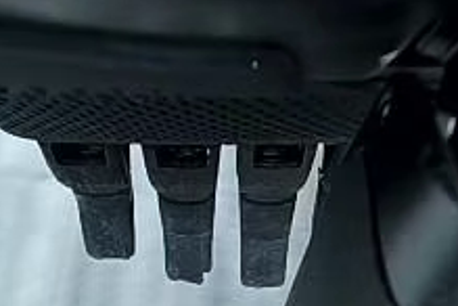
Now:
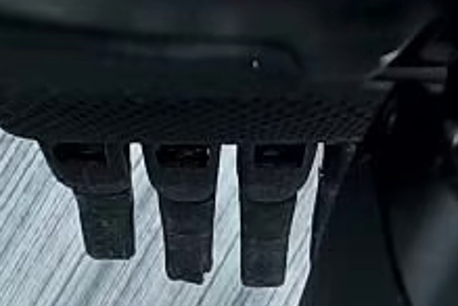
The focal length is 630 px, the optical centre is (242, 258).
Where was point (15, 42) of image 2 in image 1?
on the gripper
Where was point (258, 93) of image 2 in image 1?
on the gripper
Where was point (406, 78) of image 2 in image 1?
on the gripper
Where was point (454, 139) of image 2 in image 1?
on the gripper
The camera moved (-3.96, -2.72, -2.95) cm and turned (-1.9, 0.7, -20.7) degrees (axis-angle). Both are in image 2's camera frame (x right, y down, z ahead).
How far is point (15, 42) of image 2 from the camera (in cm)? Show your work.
Same point in image 1: it moves with the camera, so can't triangulate
Depth ≈ 5.9 cm
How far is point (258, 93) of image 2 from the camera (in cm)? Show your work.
Same point in image 1: it moves with the camera, so can't triangulate
Depth ≈ 6.9 cm
